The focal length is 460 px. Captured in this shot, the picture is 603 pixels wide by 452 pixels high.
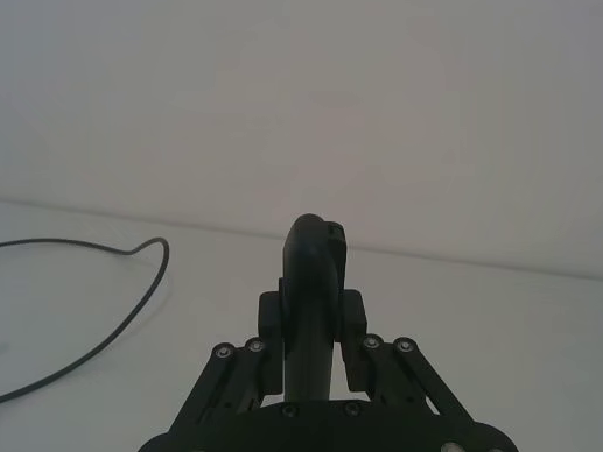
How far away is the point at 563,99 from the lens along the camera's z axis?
1.418ft

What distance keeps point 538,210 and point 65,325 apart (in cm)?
48.1

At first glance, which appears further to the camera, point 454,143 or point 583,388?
point 454,143

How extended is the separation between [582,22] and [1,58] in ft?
2.108

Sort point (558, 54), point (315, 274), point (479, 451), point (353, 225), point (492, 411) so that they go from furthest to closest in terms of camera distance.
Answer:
point (353, 225)
point (558, 54)
point (492, 411)
point (315, 274)
point (479, 451)

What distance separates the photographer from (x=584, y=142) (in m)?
0.445

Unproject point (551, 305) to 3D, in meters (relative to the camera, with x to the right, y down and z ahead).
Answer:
(0.243, 0.078, 0.449)

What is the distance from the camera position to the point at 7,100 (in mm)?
584

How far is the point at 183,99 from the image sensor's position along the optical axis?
20.63 inches

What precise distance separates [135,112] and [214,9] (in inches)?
6.28

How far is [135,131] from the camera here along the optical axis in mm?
558

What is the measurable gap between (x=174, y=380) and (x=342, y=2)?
375 mm

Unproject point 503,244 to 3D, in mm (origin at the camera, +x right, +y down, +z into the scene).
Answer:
(224, 20, 512)

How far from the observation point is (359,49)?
0.456 metres

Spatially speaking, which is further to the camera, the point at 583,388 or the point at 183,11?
the point at 183,11

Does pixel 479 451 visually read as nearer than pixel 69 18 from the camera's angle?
Yes

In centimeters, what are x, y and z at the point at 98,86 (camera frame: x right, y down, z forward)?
(-24.5, -16.8, 54.3)

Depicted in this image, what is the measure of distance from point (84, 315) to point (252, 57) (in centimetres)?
30.9

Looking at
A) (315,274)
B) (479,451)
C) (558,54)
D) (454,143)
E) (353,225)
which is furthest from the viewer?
(353,225)

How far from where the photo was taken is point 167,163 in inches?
22.40

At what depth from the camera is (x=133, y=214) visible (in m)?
0.597

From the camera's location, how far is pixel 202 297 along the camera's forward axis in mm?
446

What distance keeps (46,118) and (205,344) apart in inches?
15.54
